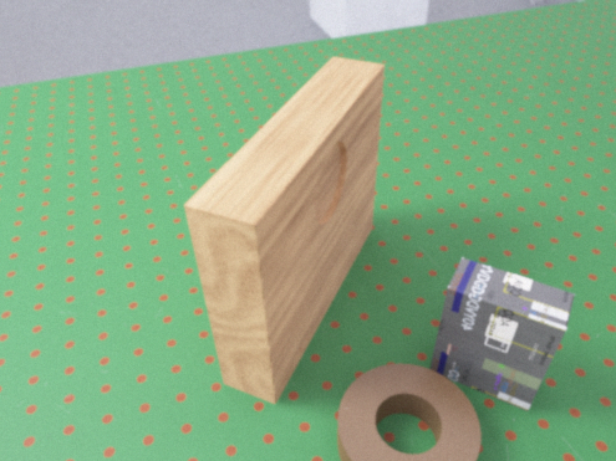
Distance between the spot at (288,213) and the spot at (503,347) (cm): 12.6 cm
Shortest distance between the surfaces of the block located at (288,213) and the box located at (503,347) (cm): 7.0 cm
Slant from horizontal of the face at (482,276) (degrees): 0 degrees
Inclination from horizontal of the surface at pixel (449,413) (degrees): 0 degrees
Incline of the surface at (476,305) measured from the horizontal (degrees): 89 degrees
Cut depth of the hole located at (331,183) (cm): 0.4 cm
